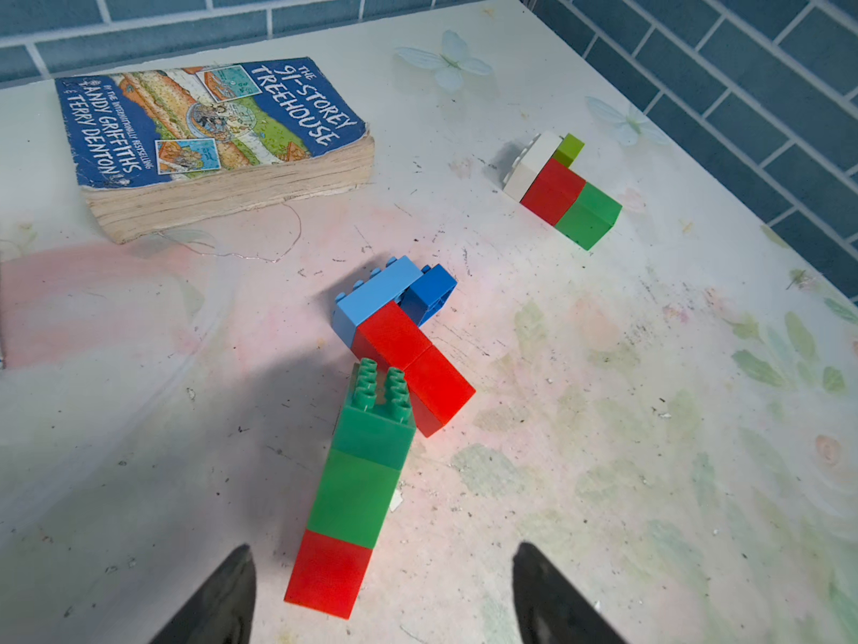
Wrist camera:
Now determine: the light-blue brick at <371, 293> or the green brick at <357, 486>, which is farther from the camera?
[1] the light-blue brick
[2] the green brick
[1]
How wide is the green brick at <357, 486>, so I know how far to open the claw? Roughly is fine.
0.03m.
What length does the book at <192, 144> have?
[1] 0.10m
[2] 0.06m
[3] 0.19m
[3]
Give the depth of the book at <192, 144> relative to the camera.
[1] 1.07m
[2] 2.21m
[3] 0.25m
[4] 0.52m
[3]
